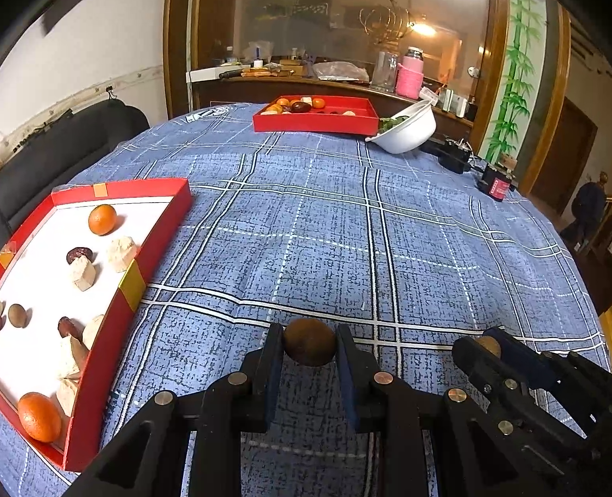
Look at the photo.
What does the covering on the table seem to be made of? It seems to be made of woven fabric.
i need the depth for the tilted white bowl at (408, 132)
A rough figure will do. approximately 33 centimeters
Can you tell how far the round brown fruit at (309, 345) is from the camera? A rough figure will do. approximately 10 centimeters
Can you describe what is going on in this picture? A black gripper holds a round brown object over a table with a blue plaid cloth, with red-edged trays of fruit and other small items nearby.
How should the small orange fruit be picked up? Gently, without squeezing hard
How far does the blue plaid tablecloth at (310, 225) lie from the point of view of this shot? A rough figure will do. approximately 22 centimeters
